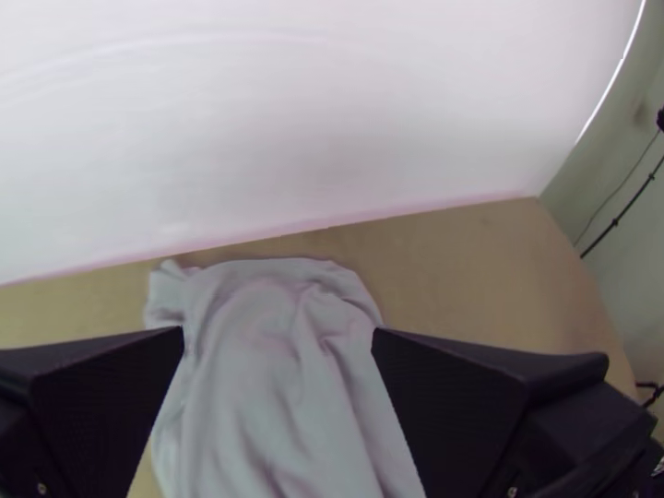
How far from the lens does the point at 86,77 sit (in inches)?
5.70

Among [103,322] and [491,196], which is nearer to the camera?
[103,322]

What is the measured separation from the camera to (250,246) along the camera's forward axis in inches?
13.52

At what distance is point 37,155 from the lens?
0.159 m

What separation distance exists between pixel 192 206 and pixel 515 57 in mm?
455

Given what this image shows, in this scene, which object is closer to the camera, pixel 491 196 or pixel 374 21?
pixel 374 21

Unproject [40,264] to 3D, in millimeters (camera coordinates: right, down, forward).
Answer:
(-302, 15, 229)

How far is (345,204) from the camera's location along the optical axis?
400 mm

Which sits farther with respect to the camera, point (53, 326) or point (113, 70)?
point (53, 326)

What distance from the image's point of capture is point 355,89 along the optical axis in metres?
0.274

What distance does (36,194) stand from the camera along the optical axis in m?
0.180

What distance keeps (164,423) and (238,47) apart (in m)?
0.303

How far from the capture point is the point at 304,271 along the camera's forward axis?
345 mm

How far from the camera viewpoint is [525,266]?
485 millimetres

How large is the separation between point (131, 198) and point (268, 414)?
0.229 meters

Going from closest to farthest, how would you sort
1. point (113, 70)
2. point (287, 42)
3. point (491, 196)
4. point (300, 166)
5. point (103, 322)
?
point (113, 70) < point (287, 42) < point (103, 322) < point (300, 166) < point (491, 196)

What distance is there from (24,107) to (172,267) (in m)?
0.214

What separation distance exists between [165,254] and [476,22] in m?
0.430

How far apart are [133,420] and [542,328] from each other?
53.2 cm

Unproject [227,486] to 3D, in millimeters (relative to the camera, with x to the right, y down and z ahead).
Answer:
(-75, 192, 193)

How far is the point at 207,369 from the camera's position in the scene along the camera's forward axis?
239 millimetres

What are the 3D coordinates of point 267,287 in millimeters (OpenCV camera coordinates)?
(-65, 39, 320)

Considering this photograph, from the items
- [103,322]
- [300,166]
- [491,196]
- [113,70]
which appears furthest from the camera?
[491,196]
